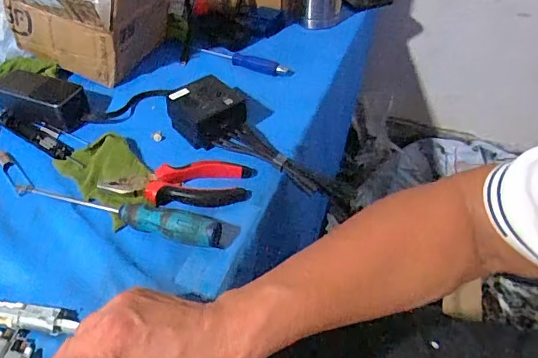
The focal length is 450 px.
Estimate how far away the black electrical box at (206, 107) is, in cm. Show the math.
Opposite edges: (174, 129), (242, 93)
Real span parallel to the image plane ≈ 9.6 cm
Span in the image = sqrt((242 - 174)^2 + (129 - 93)^2) = 77 px
Depth = focal length * real span / span in the image = 450 * 9.6 / 77 = 56.1 cm
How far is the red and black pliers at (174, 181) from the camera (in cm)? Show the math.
Opposite edges: (99, 189), (245, 189)
Real span parallel to the image plane ≈ 15.9 cm
Span in the image = 245 - 99 = 146 px
Depth = focal length * real span / span in the image = 450 * 15.9 / 146 = 49.0 cm
